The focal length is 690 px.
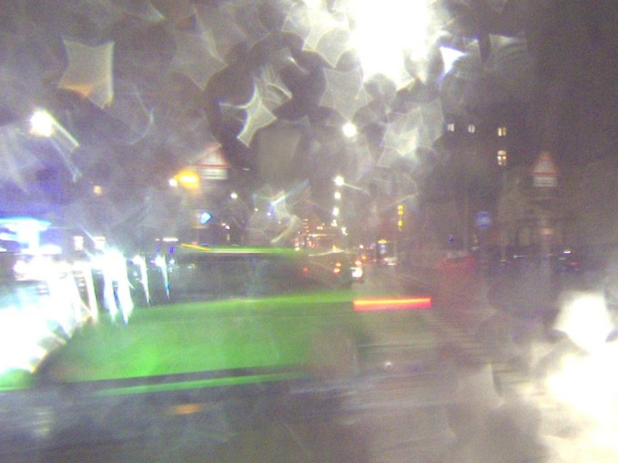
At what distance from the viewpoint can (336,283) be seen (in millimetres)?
6241

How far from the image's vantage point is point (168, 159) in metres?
21.0

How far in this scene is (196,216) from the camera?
21.2 m

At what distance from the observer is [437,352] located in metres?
6.58

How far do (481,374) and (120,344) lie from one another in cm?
2064

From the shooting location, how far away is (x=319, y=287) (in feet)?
20.2

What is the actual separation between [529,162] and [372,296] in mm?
16255

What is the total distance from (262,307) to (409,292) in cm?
145

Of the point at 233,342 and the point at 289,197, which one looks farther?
the point at 289,197

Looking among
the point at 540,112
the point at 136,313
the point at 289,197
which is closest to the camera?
the point at 136,313

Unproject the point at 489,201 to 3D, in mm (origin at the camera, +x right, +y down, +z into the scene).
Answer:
(6547, -1043, 24353)

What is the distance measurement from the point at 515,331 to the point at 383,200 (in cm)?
5538

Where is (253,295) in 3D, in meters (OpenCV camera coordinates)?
(-0.46, 0.53, 5.94)

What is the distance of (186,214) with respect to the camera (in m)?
21.2

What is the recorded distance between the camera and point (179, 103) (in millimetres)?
20947

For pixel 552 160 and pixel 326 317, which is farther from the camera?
pixel 552 160

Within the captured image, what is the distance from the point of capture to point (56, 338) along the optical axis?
544 cm

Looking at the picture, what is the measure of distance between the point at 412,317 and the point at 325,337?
91cm

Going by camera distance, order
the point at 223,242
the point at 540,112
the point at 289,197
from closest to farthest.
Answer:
the point at 223,242
the point at 540,112
the point at 289,197

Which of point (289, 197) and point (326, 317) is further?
point (289, 197)

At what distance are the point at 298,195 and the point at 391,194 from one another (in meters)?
9.53

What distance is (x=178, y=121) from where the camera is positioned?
20.9 m

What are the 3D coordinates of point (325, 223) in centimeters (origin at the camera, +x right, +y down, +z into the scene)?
(16, -7, 639)
